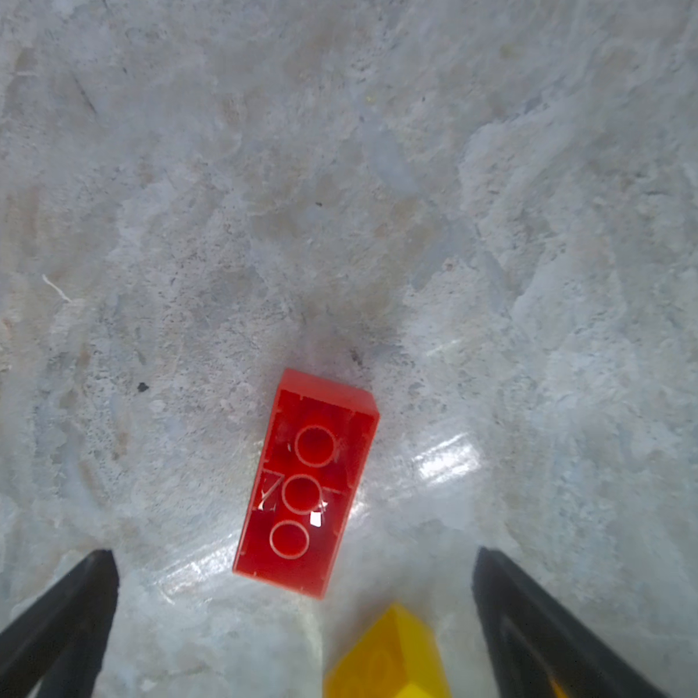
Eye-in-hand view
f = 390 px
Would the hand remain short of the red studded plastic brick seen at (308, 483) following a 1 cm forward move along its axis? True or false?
true

